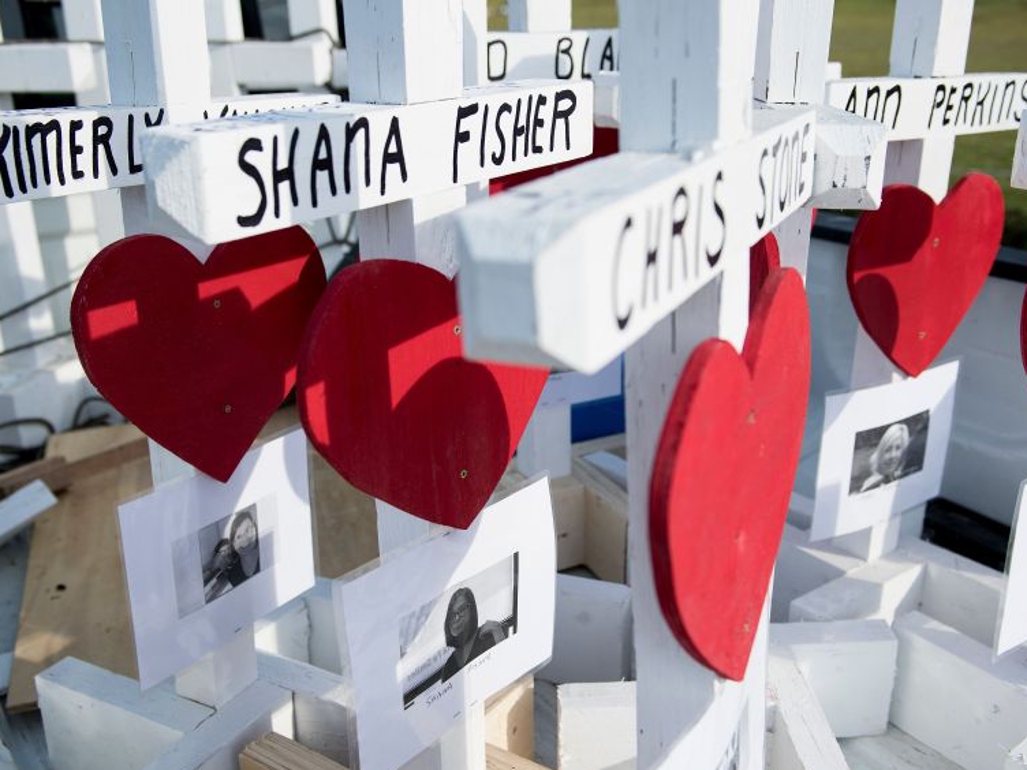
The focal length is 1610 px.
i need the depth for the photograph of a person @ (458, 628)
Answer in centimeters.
Its depth is about 162.1 centimeters.
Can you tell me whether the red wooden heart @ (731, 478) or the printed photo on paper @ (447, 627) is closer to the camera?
The red wooden heart is in front.
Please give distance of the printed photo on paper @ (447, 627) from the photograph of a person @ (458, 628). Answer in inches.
Close to 0.7 inches.
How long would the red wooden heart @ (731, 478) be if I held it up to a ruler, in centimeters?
Roughly 31.8 centimeters.
